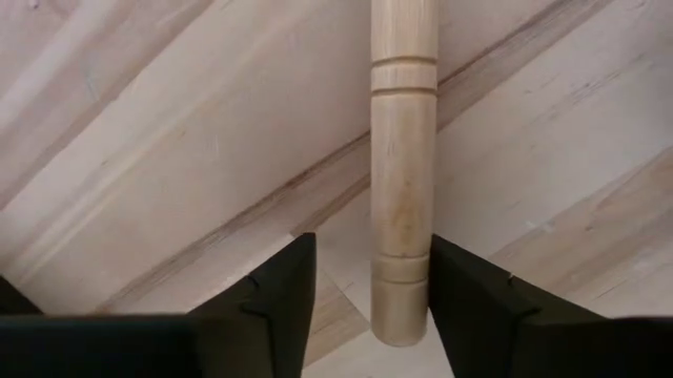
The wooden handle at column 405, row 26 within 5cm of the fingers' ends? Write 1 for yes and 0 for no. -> 0
